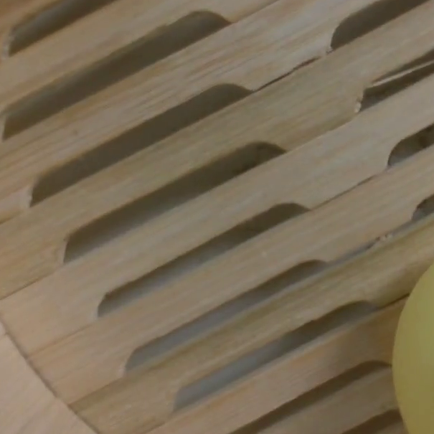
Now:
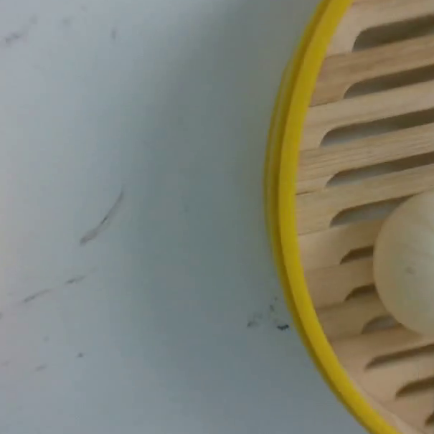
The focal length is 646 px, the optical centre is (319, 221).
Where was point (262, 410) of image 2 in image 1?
out of view
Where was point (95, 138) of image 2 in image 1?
out of view
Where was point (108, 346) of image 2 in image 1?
out of view
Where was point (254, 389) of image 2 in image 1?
out of view
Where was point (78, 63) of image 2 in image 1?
out of view
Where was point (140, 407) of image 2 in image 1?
out of view
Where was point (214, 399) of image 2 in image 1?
out of view
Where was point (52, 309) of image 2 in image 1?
out of view
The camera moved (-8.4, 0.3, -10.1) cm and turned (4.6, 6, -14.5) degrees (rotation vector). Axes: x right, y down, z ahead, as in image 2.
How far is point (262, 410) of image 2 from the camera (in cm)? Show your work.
In image 1: out of view, so can't triangulate
Depth by eye: about 28.2 cm
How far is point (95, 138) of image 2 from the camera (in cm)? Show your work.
In image 1: out of view, so can't triangulate
Depth by eye: about 25.8 cm
